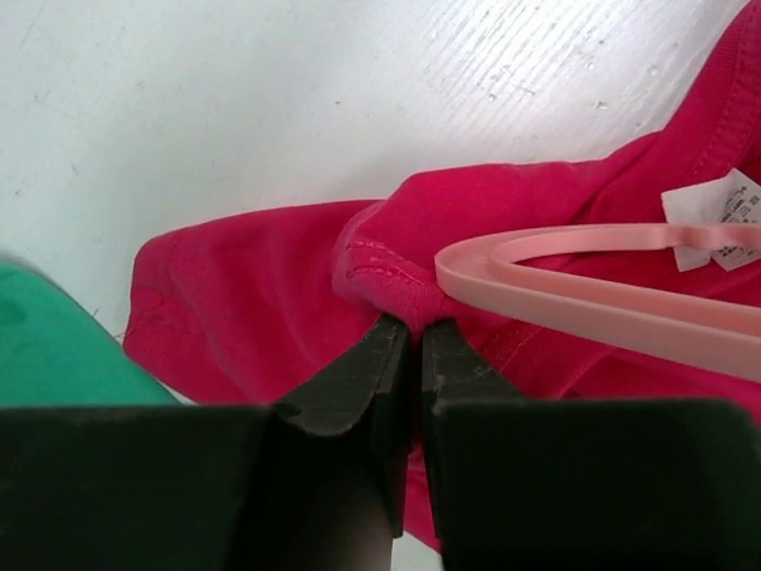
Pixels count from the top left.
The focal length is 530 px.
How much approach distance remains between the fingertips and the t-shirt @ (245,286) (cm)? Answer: For the fingertips to be even with the t-shirt @ (245,286), the arm must advance 4.1 cm.
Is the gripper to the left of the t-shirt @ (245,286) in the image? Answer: No
